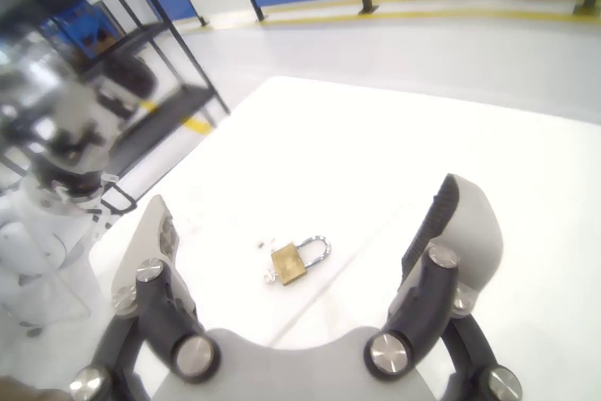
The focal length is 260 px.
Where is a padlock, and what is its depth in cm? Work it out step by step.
Location: (288, 262)
Opposite edges: (265, 277), (327, 241)
Apparent span = √((327 - 265)² + (277 - 241)²) = 72 px
Physical span ≈ 9.3 cm
Depth = focal length · physical span / apparent span = 260 · 9.3 / 72 = 33.6 cm
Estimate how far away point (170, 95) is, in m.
1.39
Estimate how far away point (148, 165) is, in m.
1.92
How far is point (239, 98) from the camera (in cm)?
205.2
